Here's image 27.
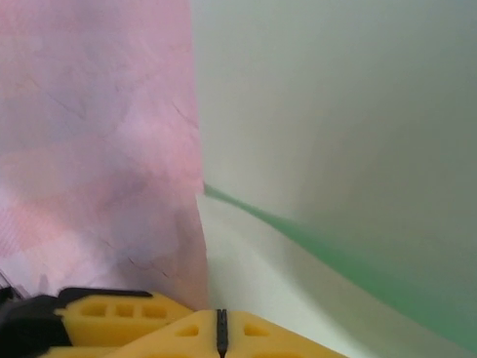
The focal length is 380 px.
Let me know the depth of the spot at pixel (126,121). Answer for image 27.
About 15.3 centimetres.
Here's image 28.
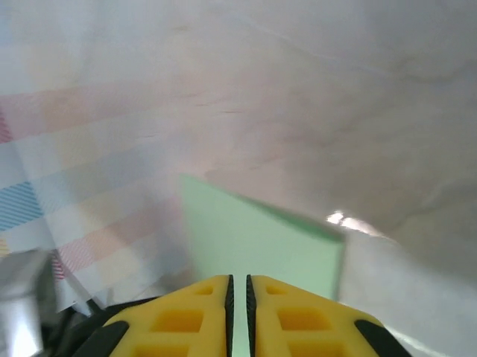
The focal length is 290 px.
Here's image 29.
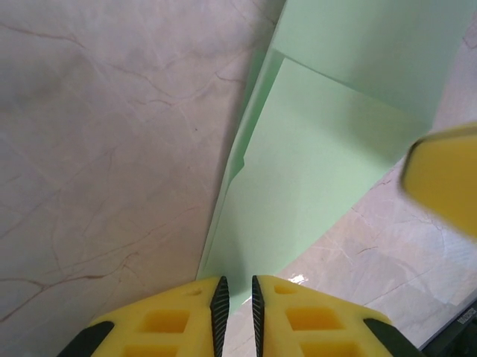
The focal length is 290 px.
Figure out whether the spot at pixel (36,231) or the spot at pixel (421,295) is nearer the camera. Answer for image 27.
The spot at pixel (421,295).
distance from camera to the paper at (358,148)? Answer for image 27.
About 8.9 centimetres.
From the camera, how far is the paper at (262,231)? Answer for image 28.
About 13.2 centimetres.
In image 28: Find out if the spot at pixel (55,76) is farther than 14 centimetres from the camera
Yes.
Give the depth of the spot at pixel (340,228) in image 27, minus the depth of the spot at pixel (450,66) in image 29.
-4.1 centimetres.
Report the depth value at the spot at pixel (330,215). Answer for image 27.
About 10.0 centimetres.
